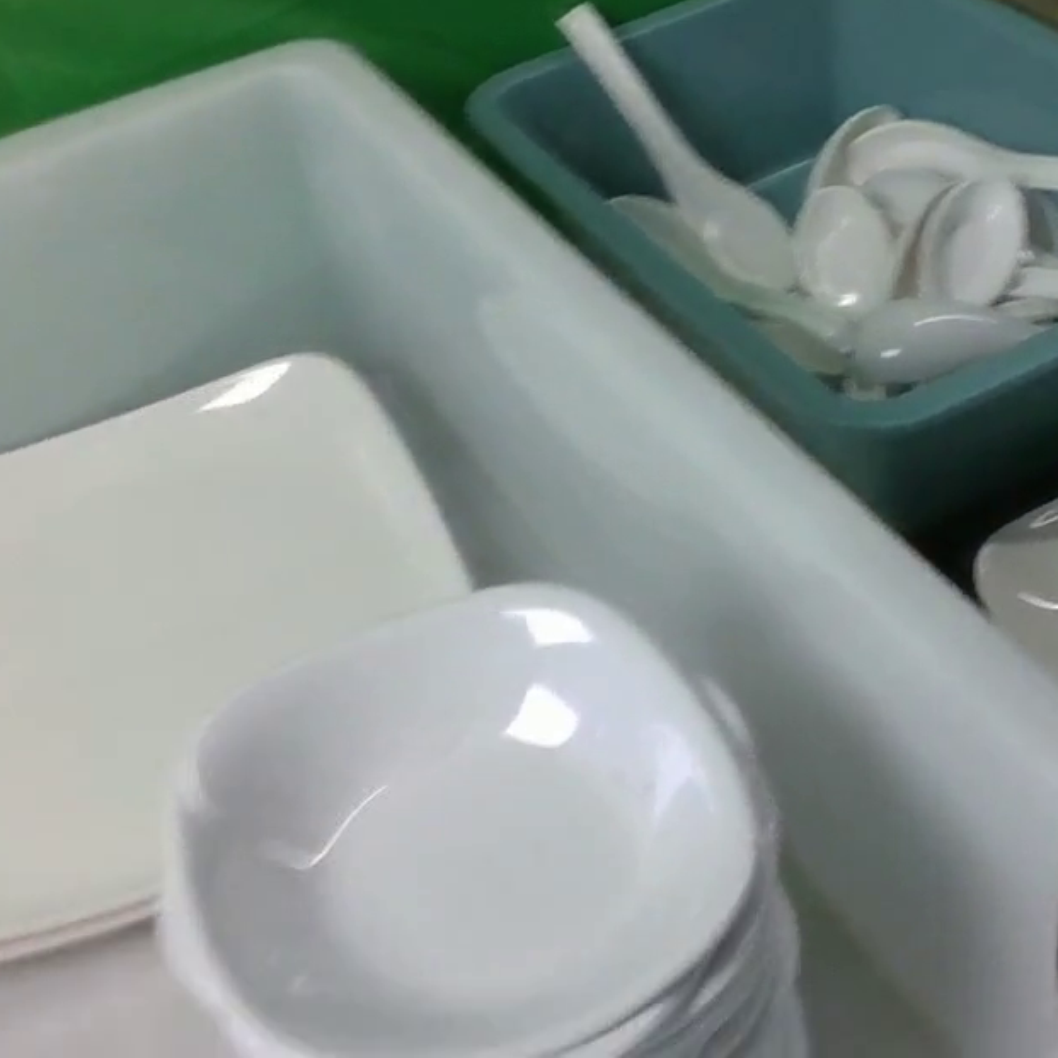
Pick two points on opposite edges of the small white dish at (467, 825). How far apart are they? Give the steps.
True size: about 12.9 cm
Opposite edges: (165, 951), (729, 742)
Size in pixels = sqrt((729 - 165)^2 + (951 - 742)^2) = 601 px
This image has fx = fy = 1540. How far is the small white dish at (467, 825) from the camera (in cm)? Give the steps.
Distance from the camera = focal length * true size / size in pixels = 1540 * 12.9 / 601 = 33.1 cm
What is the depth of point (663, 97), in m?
0.734
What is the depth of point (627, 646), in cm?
36.4
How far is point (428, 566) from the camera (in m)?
0.557
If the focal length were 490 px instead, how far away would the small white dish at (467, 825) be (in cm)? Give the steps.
Distance from the camera = focal length * true size / size in pixels = 490 * 12.9 / 601 = 10.5 cm
